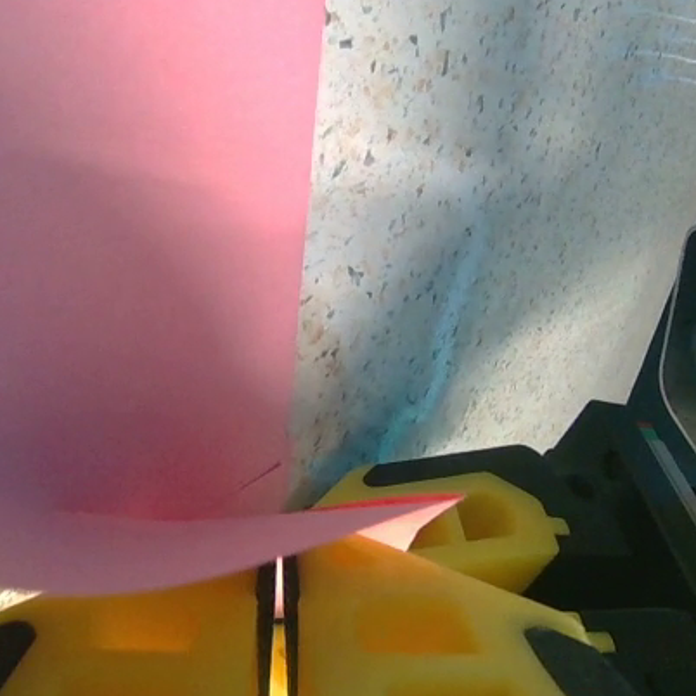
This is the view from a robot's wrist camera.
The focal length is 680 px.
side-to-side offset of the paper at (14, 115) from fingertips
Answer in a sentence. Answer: The left-right offset of the paper at (14, 115) with respect to the end effector is 0.025 m to the left.
